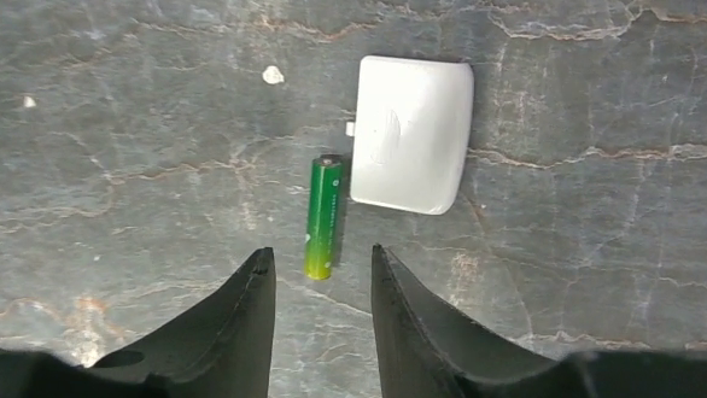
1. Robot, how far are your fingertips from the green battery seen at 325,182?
3.7 cm
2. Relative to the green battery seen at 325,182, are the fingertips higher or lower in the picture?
lower
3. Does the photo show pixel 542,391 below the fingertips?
yes
